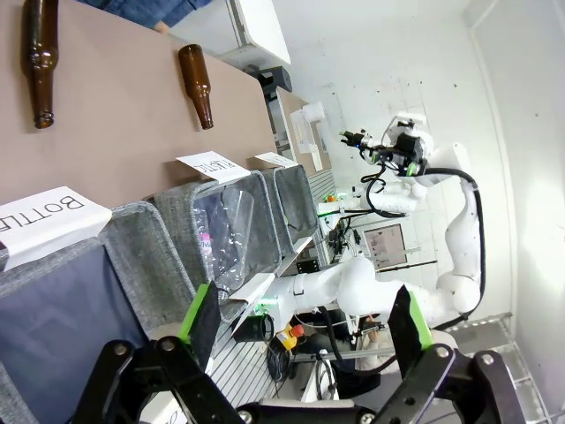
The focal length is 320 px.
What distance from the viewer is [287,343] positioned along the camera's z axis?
1.079 m

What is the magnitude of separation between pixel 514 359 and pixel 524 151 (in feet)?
6.208

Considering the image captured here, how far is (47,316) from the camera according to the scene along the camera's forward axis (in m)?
0.282

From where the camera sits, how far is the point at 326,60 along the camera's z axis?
2914 millimetres

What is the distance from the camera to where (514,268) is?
249.9cm

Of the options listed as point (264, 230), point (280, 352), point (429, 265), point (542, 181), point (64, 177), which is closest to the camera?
point (64, 177)

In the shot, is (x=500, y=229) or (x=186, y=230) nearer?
(x=186, y=230)

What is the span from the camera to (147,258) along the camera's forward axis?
0.405 meters

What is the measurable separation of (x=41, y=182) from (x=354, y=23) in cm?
311.8

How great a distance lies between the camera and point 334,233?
7.503 feet

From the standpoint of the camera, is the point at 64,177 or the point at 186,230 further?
the point at 186,230

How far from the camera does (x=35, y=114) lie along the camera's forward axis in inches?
11.11

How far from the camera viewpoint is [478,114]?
8.287 feet

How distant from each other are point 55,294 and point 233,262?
0.353 meters

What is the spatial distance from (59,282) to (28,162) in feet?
0.486

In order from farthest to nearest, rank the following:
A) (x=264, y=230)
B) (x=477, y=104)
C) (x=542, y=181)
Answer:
(x=477, y=104) → (x=542, y=181) → (x=264, y=230)

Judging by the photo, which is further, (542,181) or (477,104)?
(477,104)

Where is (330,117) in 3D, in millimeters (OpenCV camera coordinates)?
(473, -972, 3034)

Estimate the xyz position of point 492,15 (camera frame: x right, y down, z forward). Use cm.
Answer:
(181.6, -174.3, 194.2)

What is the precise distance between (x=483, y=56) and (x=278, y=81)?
81.73 inches

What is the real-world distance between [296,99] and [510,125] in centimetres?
192.2

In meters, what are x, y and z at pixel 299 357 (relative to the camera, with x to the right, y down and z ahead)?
(0.069, 0.565, 1.205)

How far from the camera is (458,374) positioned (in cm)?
8.7
